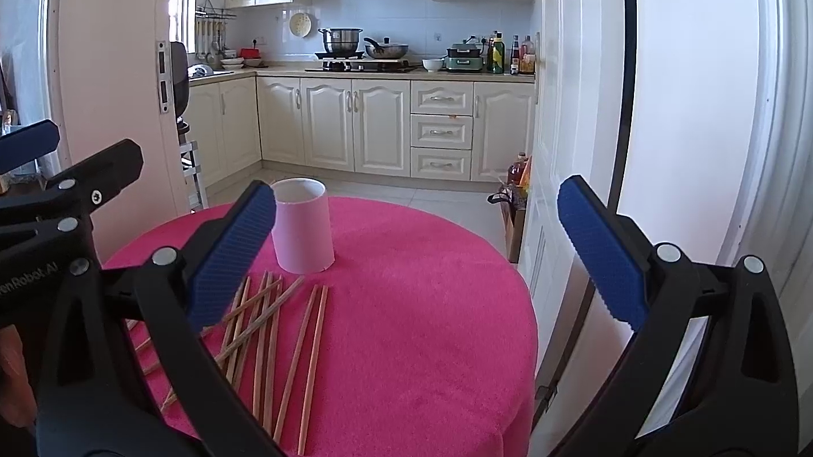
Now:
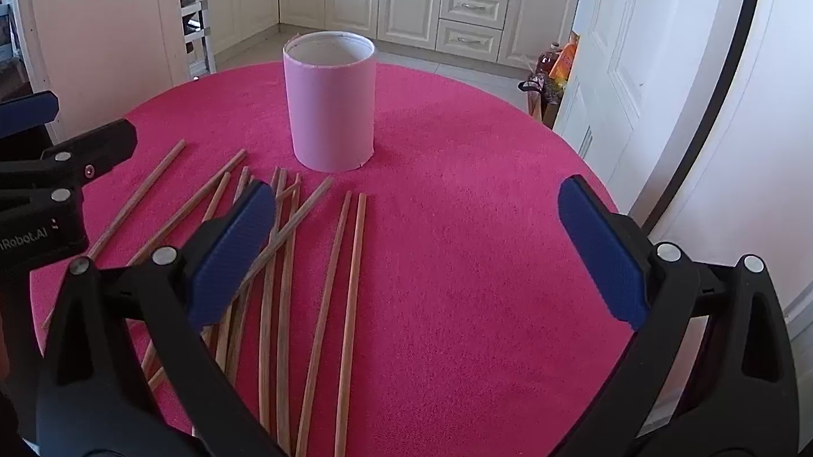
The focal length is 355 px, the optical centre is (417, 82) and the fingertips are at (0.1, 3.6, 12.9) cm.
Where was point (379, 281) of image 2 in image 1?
[334, 335]
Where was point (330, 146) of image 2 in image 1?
[301, 255]
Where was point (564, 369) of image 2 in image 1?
[463, 387]
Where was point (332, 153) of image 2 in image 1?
[303, 260]
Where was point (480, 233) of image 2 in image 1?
[406, 306]
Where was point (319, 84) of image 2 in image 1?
[290, 213]
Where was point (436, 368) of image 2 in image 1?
[369, 384]
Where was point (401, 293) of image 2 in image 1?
[349, 342]
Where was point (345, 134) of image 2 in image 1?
[312, 247]
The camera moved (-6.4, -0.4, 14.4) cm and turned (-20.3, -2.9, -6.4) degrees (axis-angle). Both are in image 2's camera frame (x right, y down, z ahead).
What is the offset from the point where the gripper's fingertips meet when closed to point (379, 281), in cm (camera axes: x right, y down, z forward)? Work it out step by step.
Match in image 1: (334, 335)
Lens distortion: too large to triangulate
Estimated depth ≈ 21.4 cm
Right of the camera ≈ -2.6 cm
Down from the camera ≈ 13.7 cm
Offset = (right, down, depth) − fingertips = (-2.6, 13.7, 21.4) − (0.1, 3.6, 12.9) = (-2.7, 10.1, 8.5) cm
If I closed now, would that point be between the fingertips? no
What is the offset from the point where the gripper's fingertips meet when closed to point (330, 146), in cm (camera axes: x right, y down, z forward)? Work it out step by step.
Match in image 1: (301, 255)
Lens distortion: too large to triangulate
Estimated depth ≈ 29.9 cm
Right of the camera ≈ -7.5 cm
Down from the camera ≈ 5.6 cm
Offset = (right, down, depth) − fingertips = (-7.5, 5.6, 29.9) − (0.1, 3.6, 12.9) = (-7.6, 2.0, 17.0) cm
If I closed now, would that point be between the fingertips? no
